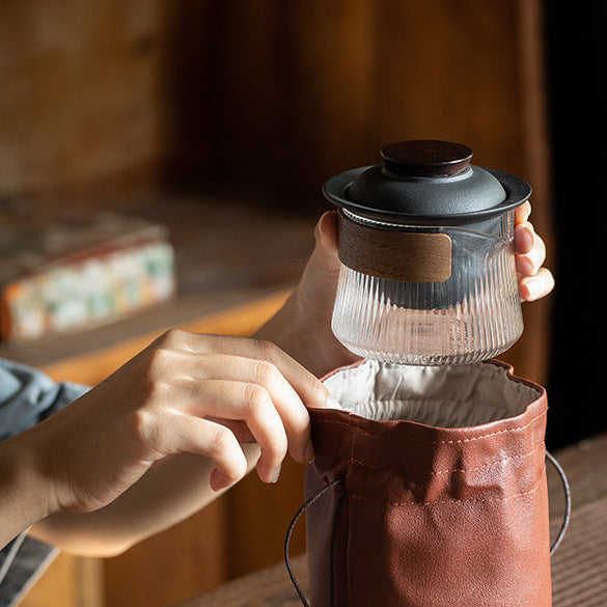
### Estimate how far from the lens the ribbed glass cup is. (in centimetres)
98.7 cm, roughly.

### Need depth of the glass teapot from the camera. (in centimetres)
95.0 cm, roughly.

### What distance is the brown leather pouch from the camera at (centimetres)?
That's 95.2 cm.

